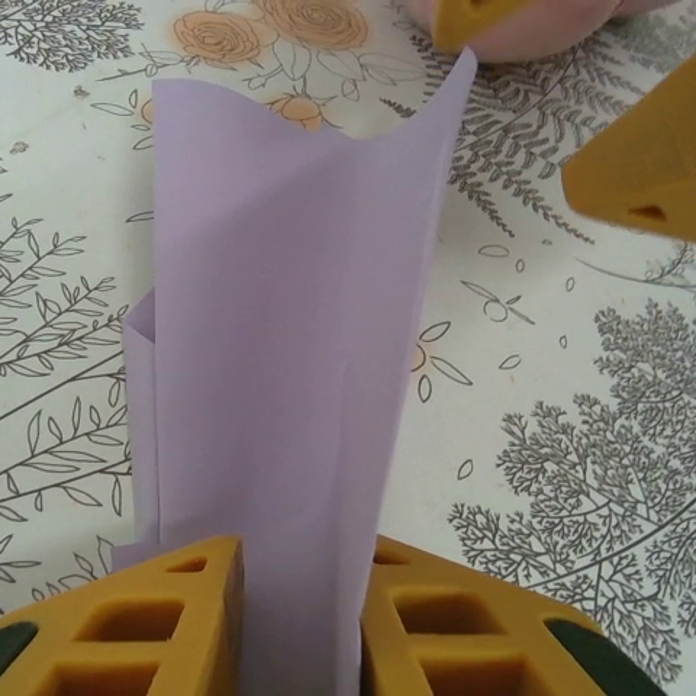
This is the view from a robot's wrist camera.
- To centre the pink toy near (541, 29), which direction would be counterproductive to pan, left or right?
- Left
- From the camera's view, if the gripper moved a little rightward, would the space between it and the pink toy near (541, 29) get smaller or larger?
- Smaller
